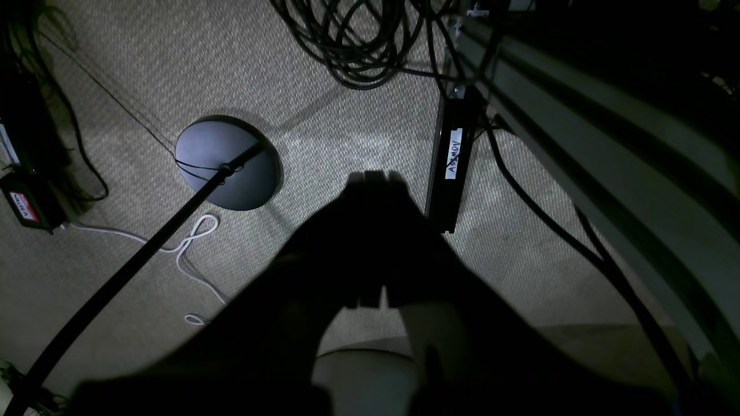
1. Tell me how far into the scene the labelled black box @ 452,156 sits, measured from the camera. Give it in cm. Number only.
69.0
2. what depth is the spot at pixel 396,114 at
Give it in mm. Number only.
674
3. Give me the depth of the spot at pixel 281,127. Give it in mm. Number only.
716
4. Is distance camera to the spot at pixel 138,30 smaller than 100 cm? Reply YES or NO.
YES
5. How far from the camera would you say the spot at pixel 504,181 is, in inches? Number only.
28.8
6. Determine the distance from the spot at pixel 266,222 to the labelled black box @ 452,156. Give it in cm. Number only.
53.6
